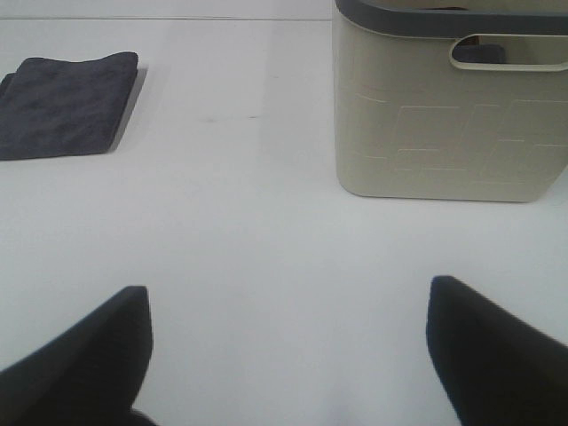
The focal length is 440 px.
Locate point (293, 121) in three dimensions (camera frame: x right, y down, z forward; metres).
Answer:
(0.011, -0.094, 0.545)

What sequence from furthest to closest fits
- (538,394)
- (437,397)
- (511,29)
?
(437,397), (511,29), (538,394)

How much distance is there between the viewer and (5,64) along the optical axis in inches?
24.70

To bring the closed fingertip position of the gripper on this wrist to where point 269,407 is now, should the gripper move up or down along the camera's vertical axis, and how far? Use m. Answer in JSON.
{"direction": "down", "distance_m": 0.126}

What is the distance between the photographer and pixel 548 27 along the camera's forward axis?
0.297 metres

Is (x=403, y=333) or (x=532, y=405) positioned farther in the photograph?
(x=403, y=333)

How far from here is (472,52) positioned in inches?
14.73

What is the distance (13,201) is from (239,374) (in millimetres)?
303

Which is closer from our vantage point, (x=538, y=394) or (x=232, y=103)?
(x=538, y=394)

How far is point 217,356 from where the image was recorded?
36.0 cm

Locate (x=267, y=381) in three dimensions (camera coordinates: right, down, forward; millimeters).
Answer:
(-13, 143, 348)

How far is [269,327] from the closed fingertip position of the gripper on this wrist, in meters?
0.267

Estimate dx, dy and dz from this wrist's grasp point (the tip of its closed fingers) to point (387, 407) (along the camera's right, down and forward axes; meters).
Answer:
(0.077, 0.126, 0.214)

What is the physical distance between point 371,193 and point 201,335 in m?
0.216

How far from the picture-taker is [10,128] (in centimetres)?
51.2

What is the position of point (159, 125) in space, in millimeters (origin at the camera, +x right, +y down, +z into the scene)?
(-152, -88, 541)

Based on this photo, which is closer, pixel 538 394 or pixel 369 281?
pixel 538 394

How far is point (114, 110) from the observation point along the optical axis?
52.9cm

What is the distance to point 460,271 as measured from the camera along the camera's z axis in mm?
408

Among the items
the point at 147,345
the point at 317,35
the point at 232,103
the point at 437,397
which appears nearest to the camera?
the point at 147,345

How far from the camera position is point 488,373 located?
0.091 meters

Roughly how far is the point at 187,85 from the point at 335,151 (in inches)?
9.69

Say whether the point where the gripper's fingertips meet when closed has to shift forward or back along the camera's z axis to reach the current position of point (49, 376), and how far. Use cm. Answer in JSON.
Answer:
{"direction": "back", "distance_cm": 4.5}

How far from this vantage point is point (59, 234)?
43.9 cm

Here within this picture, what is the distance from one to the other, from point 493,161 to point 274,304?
0.235 metres

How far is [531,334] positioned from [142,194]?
1.422 ft

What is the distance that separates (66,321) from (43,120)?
0.256 metres
